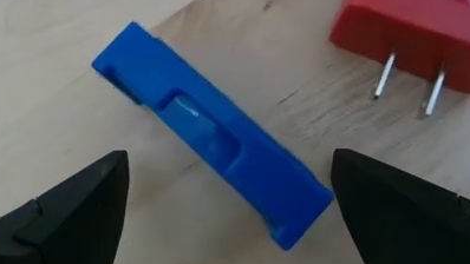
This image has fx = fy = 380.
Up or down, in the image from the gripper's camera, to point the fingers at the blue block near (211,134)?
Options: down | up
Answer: up
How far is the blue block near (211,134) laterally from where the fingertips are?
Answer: 6 millimeters left.
